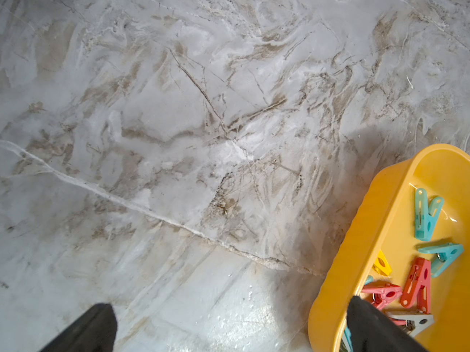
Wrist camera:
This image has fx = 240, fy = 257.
> Where along the depth axis is the red clothespin at [418, 285], counting from the camera? Answer in a sentence.
The red clothespin at [418, 285] sits about 271mm away.
> By how much, and which way, is the red clothespin at [418, 285] off to the side of the gripper? Tell me briefly.
Something like 206mm to the right.
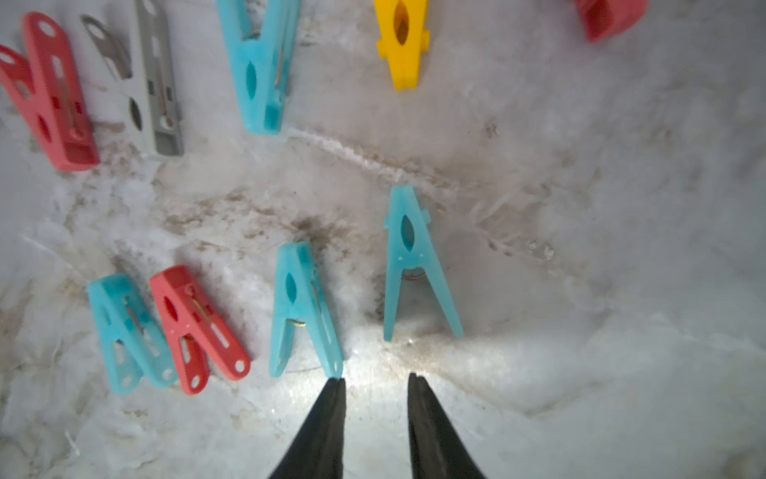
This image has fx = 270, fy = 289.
> Where along the depth axis is the red peg at [192, 323], counting from the camera? Answer in a sentence.
The red peg at [192, 323] sits about 115mm away.
> By how much, and which way, is the teal plastic clothespin at [299, 298] off to the side of the gripper? Tell me briefly.
Something like 31mm to the left.
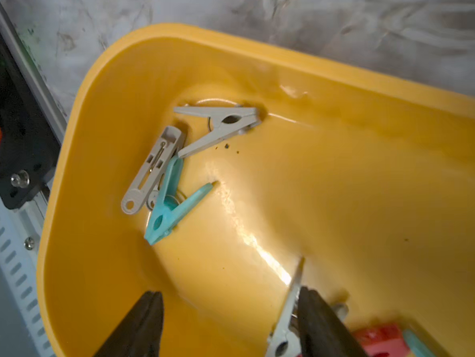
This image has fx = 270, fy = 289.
> Where along the depth axis is the shallow yellow plastic storage box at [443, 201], counting from the camera? Answer in a sentence.
The shallow yellow plastic storage box sits about 133mm away.
> By how much, and which way, is the shallow yellow plastic storage box off to the side of the gripper? Tell me briefly.
Something like 104mm to the right.
